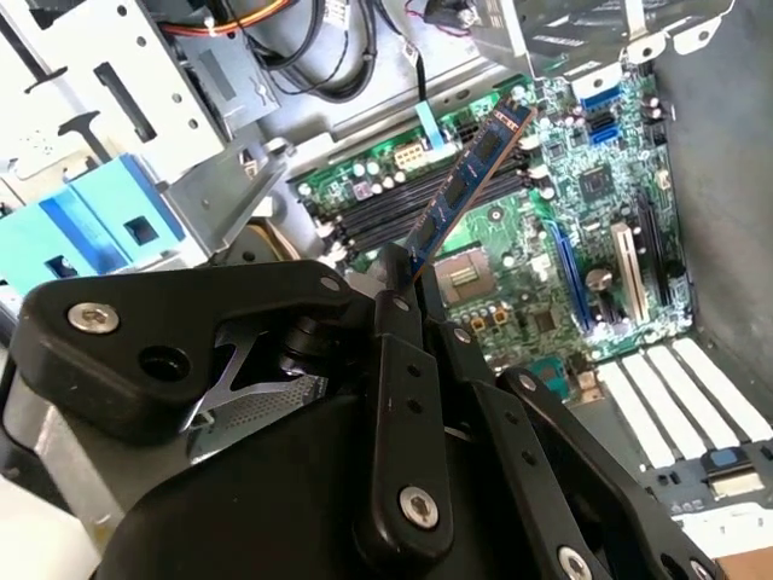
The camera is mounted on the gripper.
Report the depth value at the ram. Use centimetres.
14.1

Let me know the depth of the green motherboard. Use centimetres.
35.4

real length of the ram? Use centimetres.
5.4

Find the distance between the green motherboard at (533, 231) and the ram at (466, 183). Use centimetres.
23.0

